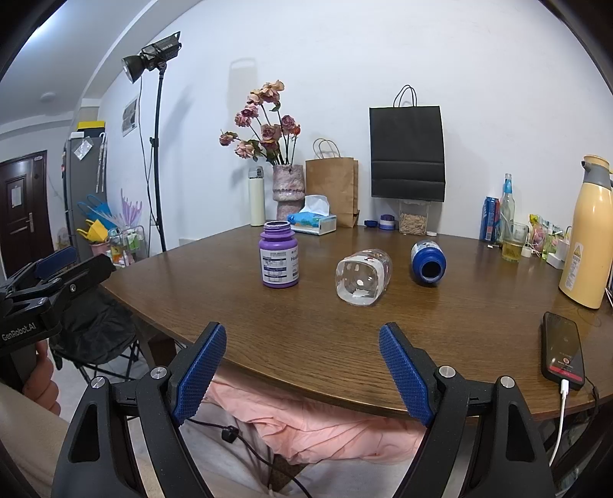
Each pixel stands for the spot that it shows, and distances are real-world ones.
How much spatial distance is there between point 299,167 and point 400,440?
0.90 meters

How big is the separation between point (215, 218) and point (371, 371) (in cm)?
124.3

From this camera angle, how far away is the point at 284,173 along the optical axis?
0.86 meters

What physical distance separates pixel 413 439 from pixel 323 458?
11.7cm

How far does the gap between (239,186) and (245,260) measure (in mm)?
740

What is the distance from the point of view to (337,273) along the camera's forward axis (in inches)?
12.82

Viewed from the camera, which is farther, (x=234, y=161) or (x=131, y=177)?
(x=131, y=177)

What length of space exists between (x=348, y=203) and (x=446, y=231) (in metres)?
0.40

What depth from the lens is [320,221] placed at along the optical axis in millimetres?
710

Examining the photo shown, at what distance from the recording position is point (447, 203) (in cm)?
74.0

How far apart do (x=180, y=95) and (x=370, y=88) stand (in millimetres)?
1225

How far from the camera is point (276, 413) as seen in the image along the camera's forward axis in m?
0.27

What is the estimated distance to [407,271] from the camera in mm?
429

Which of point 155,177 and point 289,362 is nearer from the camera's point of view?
point 289,362

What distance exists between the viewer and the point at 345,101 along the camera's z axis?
0.78 m

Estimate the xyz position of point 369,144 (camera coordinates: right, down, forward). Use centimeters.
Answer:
(25.6, -44.6, 80.2)

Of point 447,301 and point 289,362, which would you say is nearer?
point 289,362

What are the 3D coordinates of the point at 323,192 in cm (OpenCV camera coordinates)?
(8.1, -26.1, 88.0)

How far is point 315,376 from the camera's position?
19.5 centimetres

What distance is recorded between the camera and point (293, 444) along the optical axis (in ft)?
0.79

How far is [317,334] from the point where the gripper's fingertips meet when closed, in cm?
13.8

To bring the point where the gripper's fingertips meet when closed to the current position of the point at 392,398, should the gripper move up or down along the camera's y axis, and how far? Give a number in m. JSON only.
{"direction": "down", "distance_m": 0.079}

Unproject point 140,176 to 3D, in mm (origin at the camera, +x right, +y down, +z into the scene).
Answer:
(-1344, -696, 1514)

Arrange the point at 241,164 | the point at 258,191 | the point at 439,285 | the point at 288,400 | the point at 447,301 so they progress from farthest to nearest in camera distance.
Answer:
1. the point at 241,164
2. the point at 258,191
3. the point at 439,285
4. the point at 447,301
5. the point at 288,400

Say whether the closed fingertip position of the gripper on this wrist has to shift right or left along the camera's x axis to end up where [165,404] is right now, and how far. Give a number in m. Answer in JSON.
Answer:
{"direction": "left", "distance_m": 0.045}

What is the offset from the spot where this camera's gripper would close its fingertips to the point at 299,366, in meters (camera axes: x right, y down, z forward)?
(-0.004, 0.064, 0.078)

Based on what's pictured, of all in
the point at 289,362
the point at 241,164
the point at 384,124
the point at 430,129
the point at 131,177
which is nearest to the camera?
the point at 289,362
